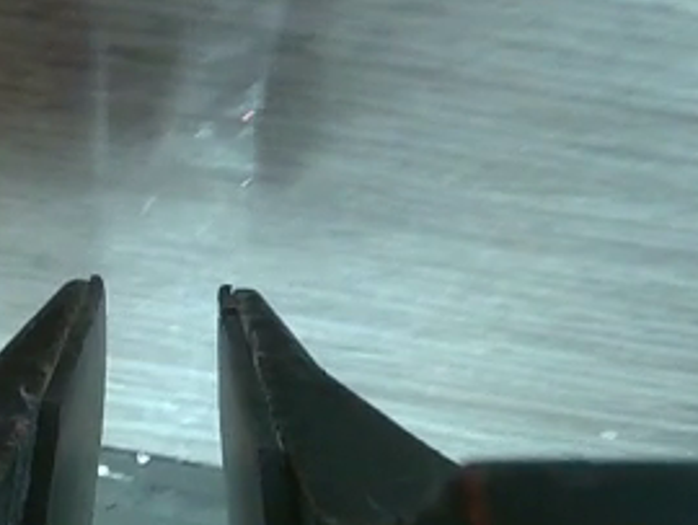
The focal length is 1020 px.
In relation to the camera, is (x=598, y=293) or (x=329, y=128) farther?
(x=598, y=293)

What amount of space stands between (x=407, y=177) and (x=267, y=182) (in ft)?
0.068

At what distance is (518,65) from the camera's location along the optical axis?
139 millimetres

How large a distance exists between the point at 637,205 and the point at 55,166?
8.7 cm

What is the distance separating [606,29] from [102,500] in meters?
0.143

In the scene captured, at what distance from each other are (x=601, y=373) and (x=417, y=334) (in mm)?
31

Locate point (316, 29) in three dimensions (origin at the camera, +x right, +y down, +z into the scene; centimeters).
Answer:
(-0.4, -3.1, 13.5)

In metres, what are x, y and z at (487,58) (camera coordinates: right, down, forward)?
(0.018, -0.027, 0.138)

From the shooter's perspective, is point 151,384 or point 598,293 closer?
point 598,293

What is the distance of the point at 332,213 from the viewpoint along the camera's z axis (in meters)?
0.158

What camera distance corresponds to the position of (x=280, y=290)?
170 mm

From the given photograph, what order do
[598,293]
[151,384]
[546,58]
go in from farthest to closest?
[151,384] > [598,293] > [546,58]

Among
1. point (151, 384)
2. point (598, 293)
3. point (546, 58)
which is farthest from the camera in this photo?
point (151, 384)

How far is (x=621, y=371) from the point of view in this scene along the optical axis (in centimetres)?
18.0

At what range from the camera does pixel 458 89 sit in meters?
0.142

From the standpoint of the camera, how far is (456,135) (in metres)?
0.147

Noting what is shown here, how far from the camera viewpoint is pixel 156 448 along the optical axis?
0.202 metres

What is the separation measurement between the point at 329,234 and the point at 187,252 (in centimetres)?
2.4

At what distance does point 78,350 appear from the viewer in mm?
115

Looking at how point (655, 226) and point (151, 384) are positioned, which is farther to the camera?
point (151, 384)

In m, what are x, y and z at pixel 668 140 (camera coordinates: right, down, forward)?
(0.043, -0.017, 0.147)

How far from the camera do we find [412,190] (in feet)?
0.505

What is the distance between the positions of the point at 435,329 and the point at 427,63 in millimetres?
52
